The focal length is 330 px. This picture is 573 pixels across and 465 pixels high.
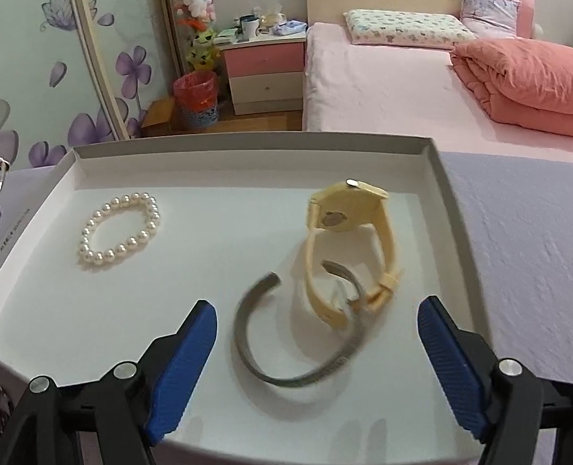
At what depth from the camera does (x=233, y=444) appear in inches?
4.94

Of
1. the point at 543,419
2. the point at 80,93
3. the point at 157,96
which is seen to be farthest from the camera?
the point at 157,96

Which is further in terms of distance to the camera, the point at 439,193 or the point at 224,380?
the point at 439,193

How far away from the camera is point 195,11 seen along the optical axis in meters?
1.490

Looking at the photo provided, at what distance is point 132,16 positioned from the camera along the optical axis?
1290 mm

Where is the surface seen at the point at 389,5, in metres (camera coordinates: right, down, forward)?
(0.566, -1.315, 1.487)

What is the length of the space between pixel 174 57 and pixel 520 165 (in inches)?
83.85

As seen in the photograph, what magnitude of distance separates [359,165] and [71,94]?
1.303 metres

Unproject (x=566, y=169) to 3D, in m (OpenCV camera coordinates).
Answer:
(0.270, -0.058, 0.227)

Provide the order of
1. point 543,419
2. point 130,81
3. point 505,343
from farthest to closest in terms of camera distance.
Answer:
point 130,81
point 505,343
point 543,419

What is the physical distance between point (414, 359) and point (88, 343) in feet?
0.602

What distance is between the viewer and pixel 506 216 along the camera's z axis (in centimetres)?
19.9

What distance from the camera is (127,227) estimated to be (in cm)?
22.6

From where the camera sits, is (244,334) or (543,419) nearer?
(543,419)

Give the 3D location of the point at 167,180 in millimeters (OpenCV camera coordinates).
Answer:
(-99, -42, 256)

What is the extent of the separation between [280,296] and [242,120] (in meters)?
1.764

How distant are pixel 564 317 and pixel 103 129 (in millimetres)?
1593

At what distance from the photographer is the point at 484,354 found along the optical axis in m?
0.073

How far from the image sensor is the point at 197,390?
0.145 m

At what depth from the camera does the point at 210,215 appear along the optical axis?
0.743 ft

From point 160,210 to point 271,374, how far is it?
0.150 meters

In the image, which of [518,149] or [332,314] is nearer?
[332,314]

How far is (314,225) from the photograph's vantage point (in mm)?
166
